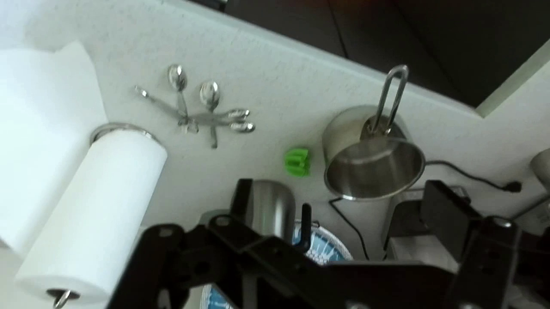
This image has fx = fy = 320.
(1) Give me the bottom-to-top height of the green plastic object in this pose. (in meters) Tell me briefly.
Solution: It stands 0.051 m high.
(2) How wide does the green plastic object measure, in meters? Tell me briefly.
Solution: 0.050 m or so.
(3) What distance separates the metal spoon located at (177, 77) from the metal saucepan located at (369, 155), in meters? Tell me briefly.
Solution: About 0.397 m apart.
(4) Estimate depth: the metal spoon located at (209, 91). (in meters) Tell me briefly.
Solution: Estimated at 0.530 m.
